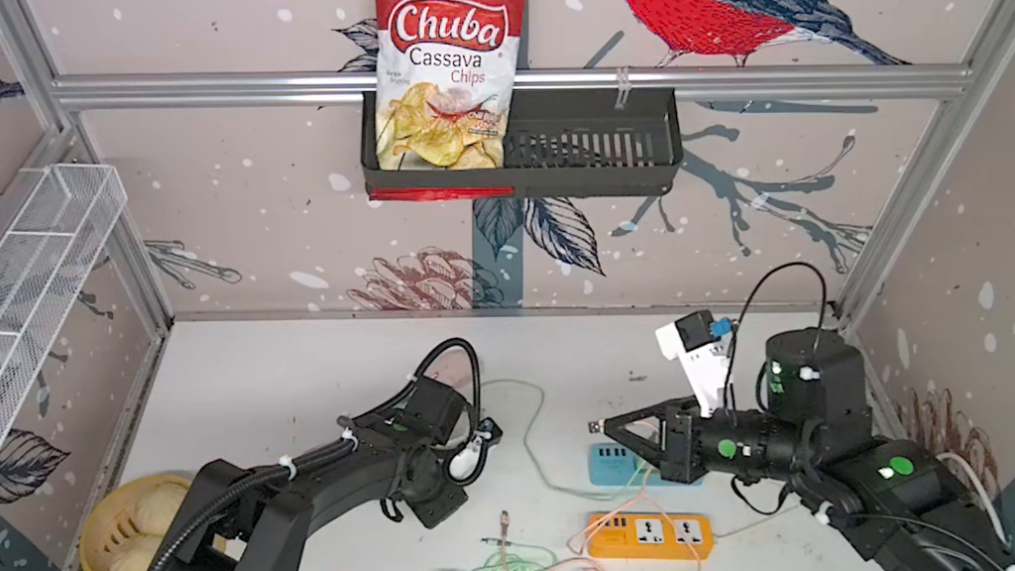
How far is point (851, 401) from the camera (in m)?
0.547
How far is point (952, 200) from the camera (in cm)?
101.9
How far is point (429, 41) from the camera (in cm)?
84.3
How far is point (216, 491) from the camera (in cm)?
53.4
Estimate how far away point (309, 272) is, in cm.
121.6
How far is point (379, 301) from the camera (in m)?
1.261
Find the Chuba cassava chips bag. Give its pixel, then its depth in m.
(448, 37), 0.845 m
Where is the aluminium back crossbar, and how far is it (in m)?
(516, 79), 0.888 m
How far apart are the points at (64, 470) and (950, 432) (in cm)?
125.2
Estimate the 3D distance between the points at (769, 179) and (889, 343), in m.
0.340
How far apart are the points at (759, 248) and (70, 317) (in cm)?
101.9
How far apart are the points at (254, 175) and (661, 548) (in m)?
0.785
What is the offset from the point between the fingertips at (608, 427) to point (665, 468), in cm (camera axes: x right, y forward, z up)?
3.5, -7.9, -3.0
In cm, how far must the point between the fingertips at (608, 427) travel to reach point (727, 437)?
12.5
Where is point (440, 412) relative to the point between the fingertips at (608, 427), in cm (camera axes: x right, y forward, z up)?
-16.8, 8.9, 1.0
